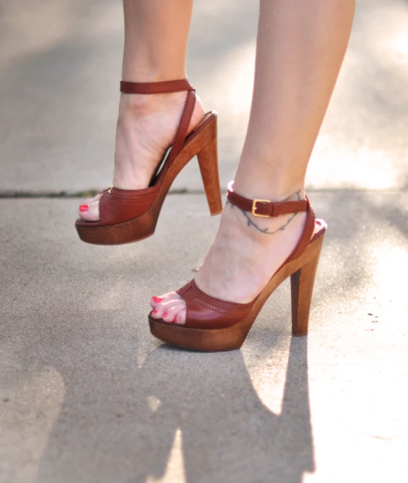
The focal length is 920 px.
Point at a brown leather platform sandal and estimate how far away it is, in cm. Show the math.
Location: (241, 317)
Edge pixels: (182, 347), (325, 223)
Span in pixels = sqrt((325 - 182)**2 + (347 - 223)**2) = 189 px
Actual span ~ 22.1 cm
Depth = focal length * actual span / span in pixels = 920 * 22.1 / 189 = 107.6 cm
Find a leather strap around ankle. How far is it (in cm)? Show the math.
Location: (277, 211)
Edge pixels: (228, 189), (313, 232)
Span in pixels = sqrt((313 - 228)**2 + (232 - 189)**2) = 95 px
Actual span ~ 10.9 cm
Depth = focal length * actual span / span in pixels = 920 * 10.9 / 95 = 105.6 cm
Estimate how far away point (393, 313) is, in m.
1.168
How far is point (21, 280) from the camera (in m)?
1.258
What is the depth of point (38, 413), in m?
0.966
